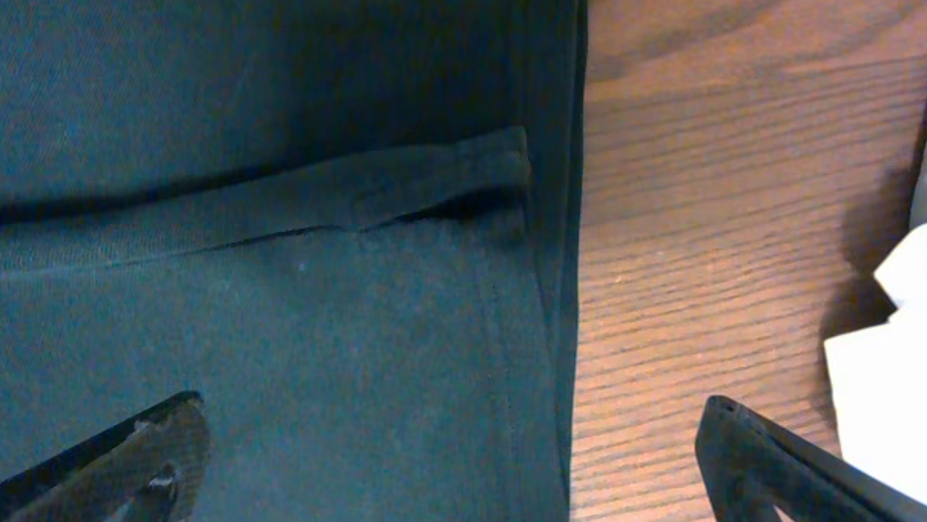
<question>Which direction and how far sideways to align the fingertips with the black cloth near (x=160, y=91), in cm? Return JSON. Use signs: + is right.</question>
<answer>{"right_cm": -8.1}</answer>
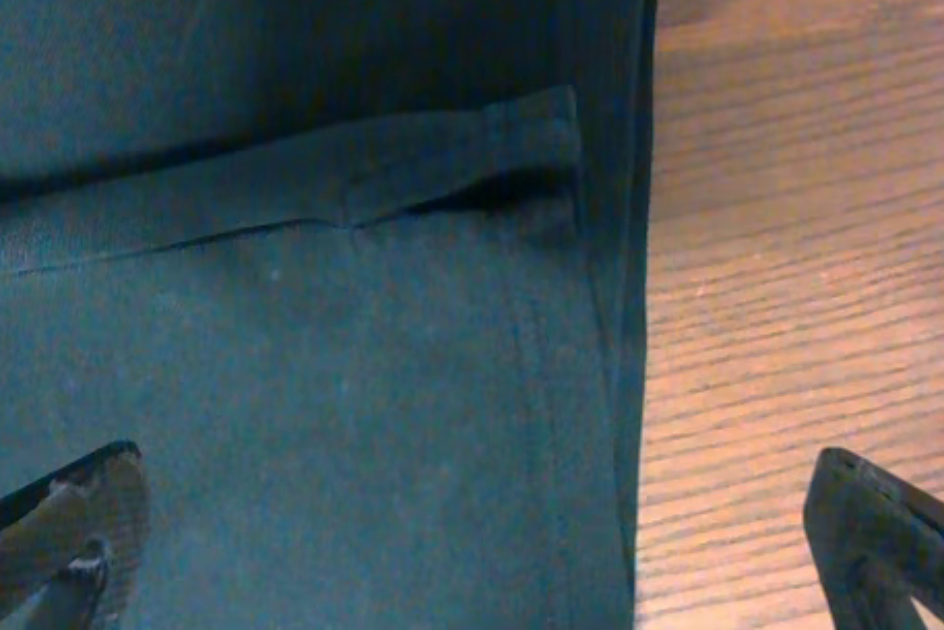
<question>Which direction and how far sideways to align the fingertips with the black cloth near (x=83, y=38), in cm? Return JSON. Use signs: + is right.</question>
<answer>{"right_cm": -8.1}</answer>
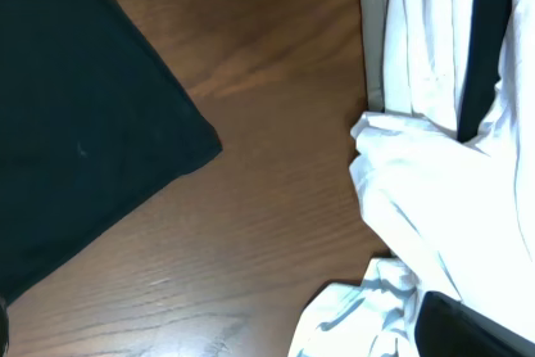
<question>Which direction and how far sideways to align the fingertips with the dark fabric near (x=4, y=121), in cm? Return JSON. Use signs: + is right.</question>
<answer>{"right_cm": -17.6}</answer>
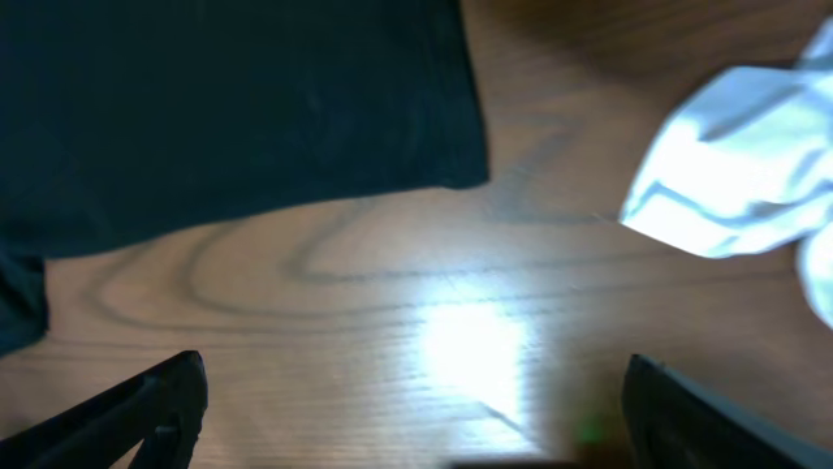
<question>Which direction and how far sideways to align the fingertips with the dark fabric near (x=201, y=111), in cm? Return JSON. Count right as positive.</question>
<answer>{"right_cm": -13.8}</answer>
